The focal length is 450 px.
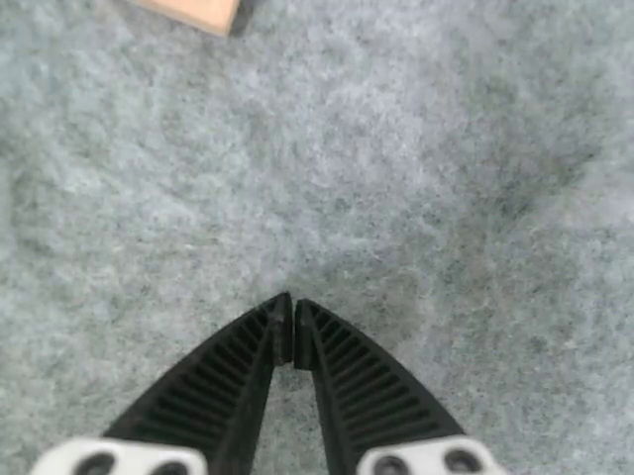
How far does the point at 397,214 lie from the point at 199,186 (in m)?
0.06

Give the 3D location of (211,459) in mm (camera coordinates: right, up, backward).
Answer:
(-17, -38, -76)

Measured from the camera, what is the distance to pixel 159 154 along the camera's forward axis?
126 millimetres

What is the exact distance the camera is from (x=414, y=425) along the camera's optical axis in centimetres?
8.3

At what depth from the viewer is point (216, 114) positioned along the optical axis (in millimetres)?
127

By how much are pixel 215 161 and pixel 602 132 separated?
4.62 inches

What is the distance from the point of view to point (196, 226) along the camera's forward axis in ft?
0.42

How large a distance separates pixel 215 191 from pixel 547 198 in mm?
100

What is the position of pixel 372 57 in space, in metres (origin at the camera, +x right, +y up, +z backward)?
(0.018, 0.051, -0.131)

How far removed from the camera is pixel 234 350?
0.10 meters

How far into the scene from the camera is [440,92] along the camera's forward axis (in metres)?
0.13

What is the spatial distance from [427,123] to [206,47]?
66mm

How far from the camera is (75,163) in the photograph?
0.408 ft

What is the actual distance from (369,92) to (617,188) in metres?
0.08

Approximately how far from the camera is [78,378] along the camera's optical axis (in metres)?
0.13

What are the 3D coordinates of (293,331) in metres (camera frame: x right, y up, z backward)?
(-0.005, -0.027, -0.123)

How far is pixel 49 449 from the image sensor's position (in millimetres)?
130

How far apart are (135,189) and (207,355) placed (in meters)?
0.06
